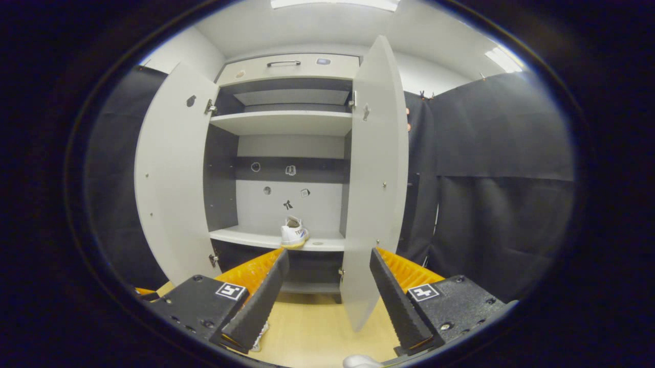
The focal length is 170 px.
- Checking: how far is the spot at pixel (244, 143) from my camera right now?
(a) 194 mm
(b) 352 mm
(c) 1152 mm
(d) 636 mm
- (d)
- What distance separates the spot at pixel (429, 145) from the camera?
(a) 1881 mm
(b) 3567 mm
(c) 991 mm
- (c)
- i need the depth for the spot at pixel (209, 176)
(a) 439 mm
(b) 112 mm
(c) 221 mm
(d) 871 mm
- (a)
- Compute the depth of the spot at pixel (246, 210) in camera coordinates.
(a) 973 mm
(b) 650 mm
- (b)
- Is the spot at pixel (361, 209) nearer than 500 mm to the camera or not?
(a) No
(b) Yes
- (b)
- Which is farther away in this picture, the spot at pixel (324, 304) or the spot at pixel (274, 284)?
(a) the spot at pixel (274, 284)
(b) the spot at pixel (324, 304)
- (b)
